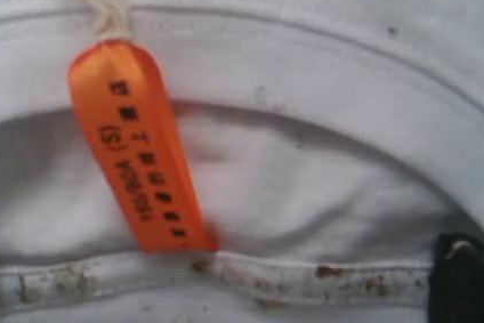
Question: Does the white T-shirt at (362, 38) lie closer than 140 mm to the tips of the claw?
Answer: Yes

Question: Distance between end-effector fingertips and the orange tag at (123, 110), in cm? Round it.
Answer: ~5 cm

